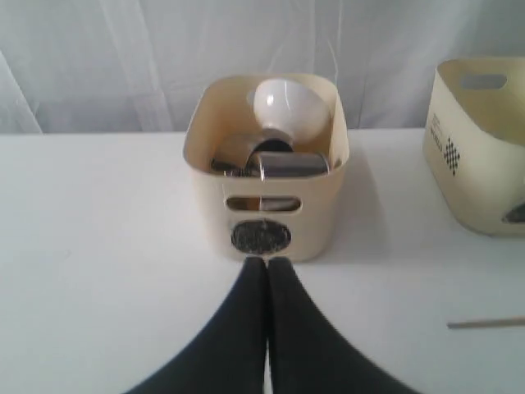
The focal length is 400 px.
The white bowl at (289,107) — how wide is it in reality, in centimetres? 6.3 centimetres wide.
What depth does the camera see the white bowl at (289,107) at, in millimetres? It's 510 millimetres away.
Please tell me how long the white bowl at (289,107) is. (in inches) It's about 4.1 inches long.
